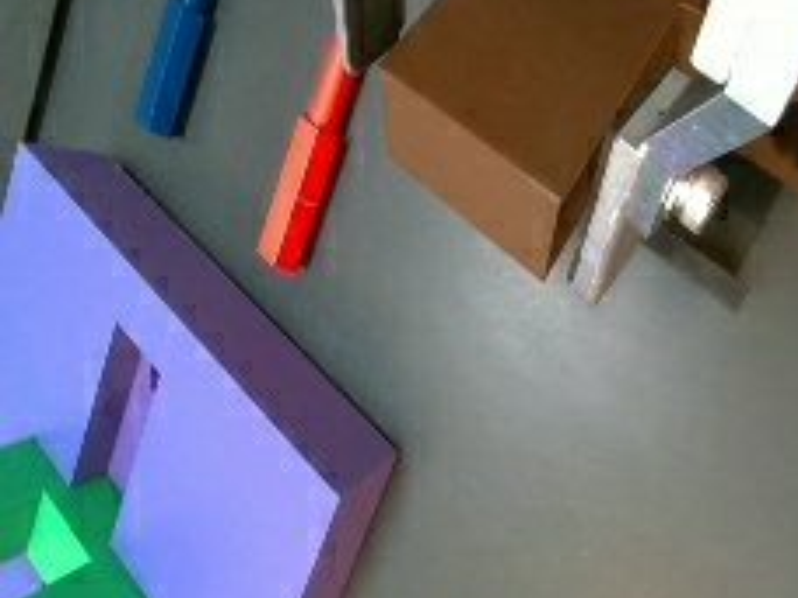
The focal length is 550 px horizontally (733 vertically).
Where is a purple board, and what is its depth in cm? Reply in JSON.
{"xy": [253, 487], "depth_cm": 22.7}
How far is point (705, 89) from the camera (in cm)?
10.1
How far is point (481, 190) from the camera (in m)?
0.157
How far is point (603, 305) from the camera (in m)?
0.222
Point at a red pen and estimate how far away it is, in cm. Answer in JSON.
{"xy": [316, 148], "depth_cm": 25.5}
